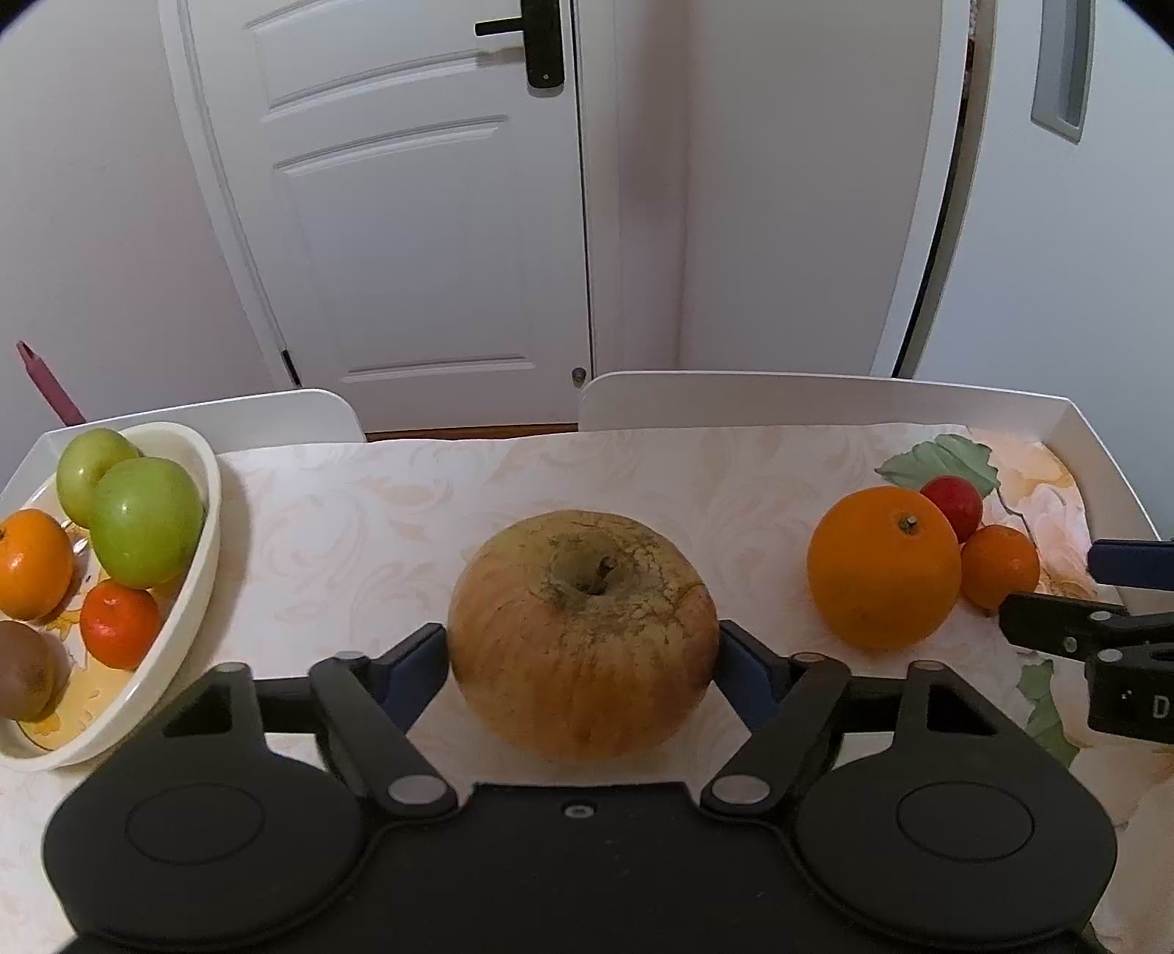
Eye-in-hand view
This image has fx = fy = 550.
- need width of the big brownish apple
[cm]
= 6.6
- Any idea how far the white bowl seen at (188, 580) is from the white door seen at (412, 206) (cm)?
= 102.9
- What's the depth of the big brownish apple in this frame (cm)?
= 11.7
